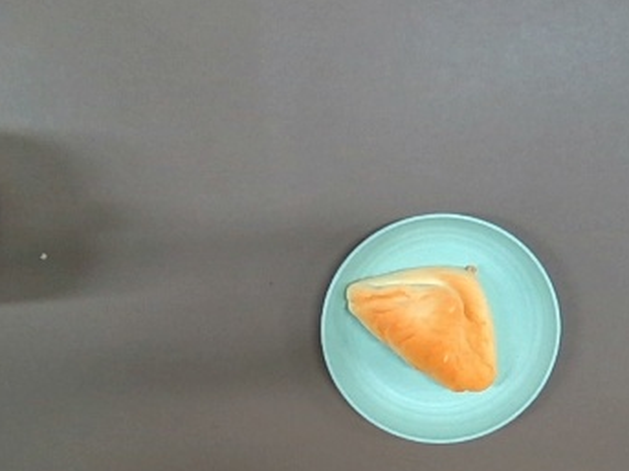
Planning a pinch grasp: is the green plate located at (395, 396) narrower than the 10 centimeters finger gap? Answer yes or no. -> No
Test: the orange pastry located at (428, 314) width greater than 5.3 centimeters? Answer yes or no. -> Yes
